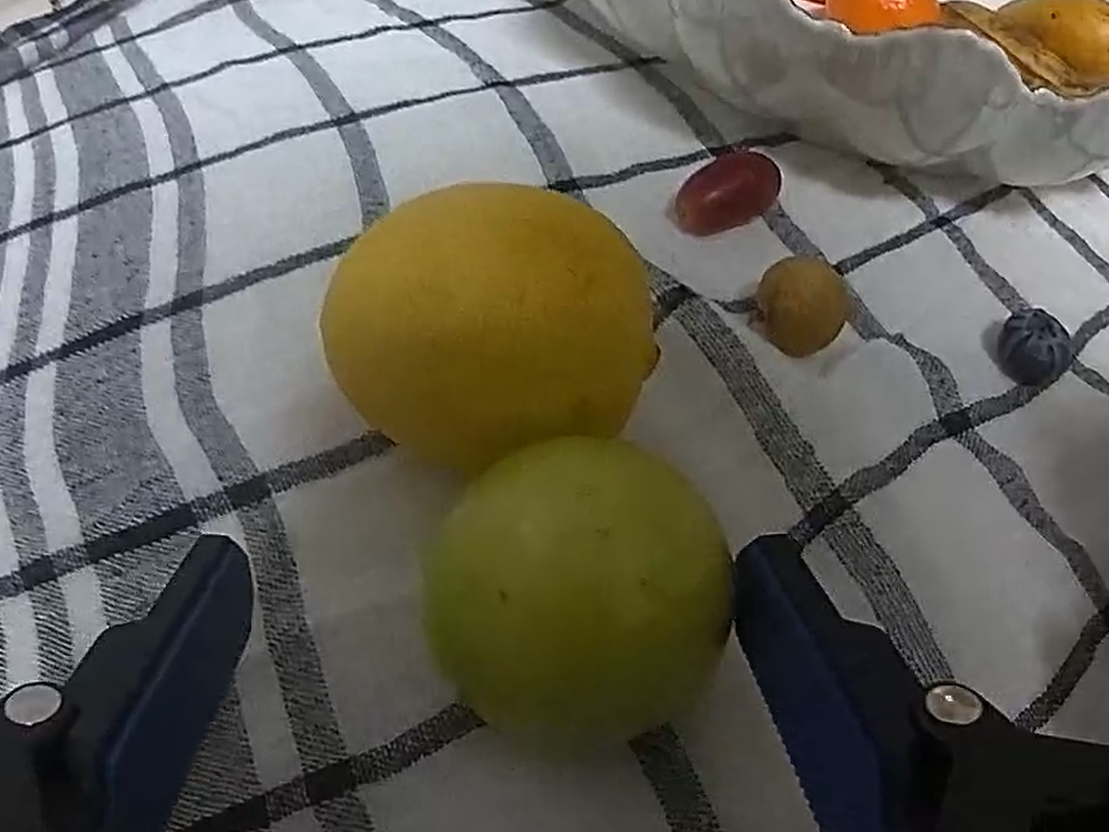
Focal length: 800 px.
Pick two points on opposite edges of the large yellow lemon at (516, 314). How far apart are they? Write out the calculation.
Actual size ≈ 5.9 cm
Endpoints: (330, 370), (648, 276)
Size in pixels = √((648 − 330)² + (370 − 276)²) = 332 px
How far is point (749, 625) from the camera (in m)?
0.10
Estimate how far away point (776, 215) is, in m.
0.22
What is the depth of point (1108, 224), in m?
0.22
